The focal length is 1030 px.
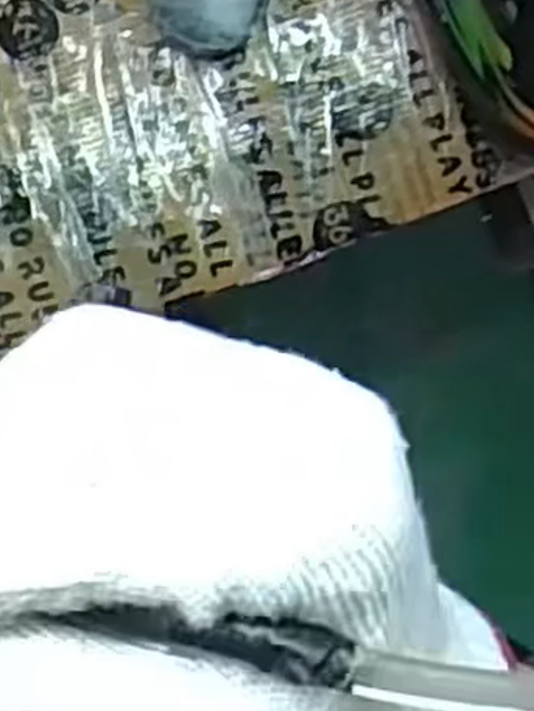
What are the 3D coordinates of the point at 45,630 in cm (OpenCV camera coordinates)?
(-4.0, 4.9, 18.1)

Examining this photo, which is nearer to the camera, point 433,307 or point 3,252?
point 3,252

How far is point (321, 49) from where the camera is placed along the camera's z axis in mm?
566

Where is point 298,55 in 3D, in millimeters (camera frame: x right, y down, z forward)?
(17, -164, 565)

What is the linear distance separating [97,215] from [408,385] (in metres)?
0.749

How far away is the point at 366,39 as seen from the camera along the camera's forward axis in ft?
1.873

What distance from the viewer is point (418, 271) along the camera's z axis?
46.29 inches

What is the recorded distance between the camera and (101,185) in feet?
1.828

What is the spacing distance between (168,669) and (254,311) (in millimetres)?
1082

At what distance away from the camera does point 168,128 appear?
559 millimetres

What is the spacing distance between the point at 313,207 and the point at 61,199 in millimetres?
139

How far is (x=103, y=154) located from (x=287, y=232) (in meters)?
0.110

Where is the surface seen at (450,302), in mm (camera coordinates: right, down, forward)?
(207, -60, 1183)

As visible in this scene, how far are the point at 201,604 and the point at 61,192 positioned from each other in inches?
16.56

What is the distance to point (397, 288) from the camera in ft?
3.906

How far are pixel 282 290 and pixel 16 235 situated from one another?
70.0 cm

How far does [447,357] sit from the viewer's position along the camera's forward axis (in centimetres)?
121.9

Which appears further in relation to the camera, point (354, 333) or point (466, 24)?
point (354, 333)

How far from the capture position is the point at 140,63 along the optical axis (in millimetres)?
554

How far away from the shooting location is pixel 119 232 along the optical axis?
559 millimetres

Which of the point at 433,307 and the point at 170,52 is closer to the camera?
the point at 170,52
